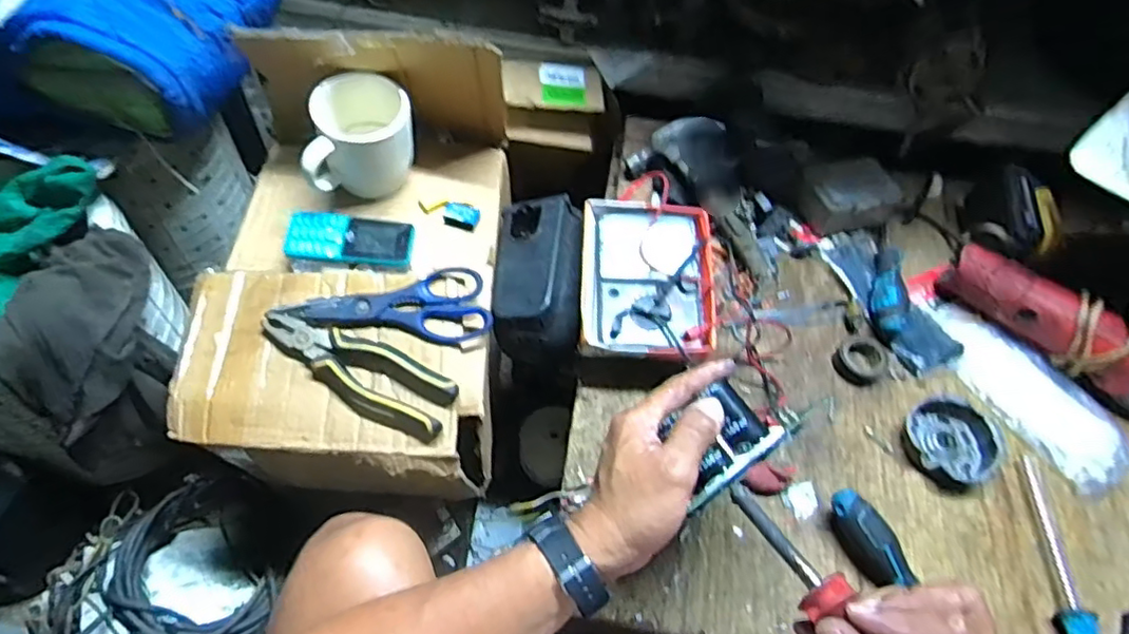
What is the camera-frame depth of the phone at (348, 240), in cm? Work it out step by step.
Edge pixels: (286, 234), (411, 248)
Real size across the line of sight ≈ 12.9 cm
Size in the image = √((411 - 286)² + (248 - 234)²) = 126 px
Focal length ≈ 650 px
Depth = focal length · real size / size in the image = 650 · 12.9 / 126 = 66.5 cm
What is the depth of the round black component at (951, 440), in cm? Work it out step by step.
Edge pixels: (911, 411), (991, 478)
Real size across the line of sight ≈ 10.1 cm
Size in the image = √((991 - 911)² + (478 - 411)²) = 104 px
Depth = focal length · real size / size in the image = 650 · 10.1 / 104 = 63.1 cm
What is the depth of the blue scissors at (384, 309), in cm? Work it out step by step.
Edge pixels: (288, 315), (475, 271)
Real size across the line of sight ≈ 18.3 cm
Size in the image = √((475 - 288)² + (315 - 271)²) = 192 px
Depth = focal length · real size / size in the image = 650 · 18.3 / 192 = 62.0 cm
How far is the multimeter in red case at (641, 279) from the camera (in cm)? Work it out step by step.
Edge pixels: (651, 205), (651, 359)
Real size across the line of sight ≈ 15.5 cm
Size in the image = 359 - 205 = 154 px
Depth = focal length · real size / size in the image = 650 · 15.5 / 154 = 65.4 cm
